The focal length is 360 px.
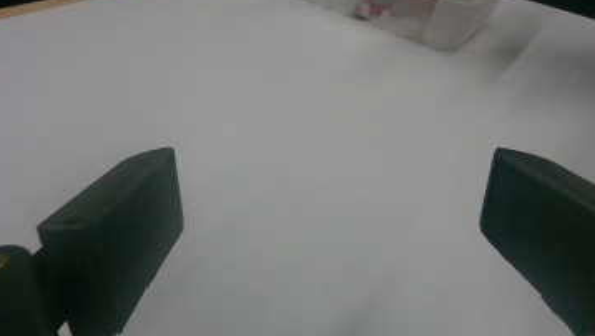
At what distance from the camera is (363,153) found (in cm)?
24.4

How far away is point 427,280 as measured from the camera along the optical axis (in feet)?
0.581

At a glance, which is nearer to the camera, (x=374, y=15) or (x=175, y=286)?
(x=175, y=286)

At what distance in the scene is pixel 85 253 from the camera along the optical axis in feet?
0.203

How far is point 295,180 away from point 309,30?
8.64 inches

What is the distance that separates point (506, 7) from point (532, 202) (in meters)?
0.512

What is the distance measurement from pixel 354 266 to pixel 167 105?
0.179m

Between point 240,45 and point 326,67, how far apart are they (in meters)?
0.085

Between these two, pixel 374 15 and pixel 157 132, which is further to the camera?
pixel 374 15

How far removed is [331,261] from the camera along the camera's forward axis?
0.181m

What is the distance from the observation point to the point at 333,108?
0.279m

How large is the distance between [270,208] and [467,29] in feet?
0.935

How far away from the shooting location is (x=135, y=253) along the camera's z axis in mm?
73

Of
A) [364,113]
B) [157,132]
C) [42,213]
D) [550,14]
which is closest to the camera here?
[42,213]

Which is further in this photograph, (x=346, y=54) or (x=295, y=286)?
(x=346, y=54)

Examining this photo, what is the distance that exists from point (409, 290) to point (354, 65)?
221mm

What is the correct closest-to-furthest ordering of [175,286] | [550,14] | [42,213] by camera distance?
[175,286] < [42,213] < [550,14]

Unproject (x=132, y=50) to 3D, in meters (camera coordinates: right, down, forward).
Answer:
(-0.144, -0.102, 0.319)

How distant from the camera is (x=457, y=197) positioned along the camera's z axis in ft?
0.724

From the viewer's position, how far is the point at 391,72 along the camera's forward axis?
1.078 ft

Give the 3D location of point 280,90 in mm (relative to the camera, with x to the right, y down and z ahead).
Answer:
(-14, -62, 291)

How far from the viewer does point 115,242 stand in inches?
2.65

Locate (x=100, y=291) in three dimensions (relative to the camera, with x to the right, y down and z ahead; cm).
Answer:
(-3.5, 2.2, 6.4)
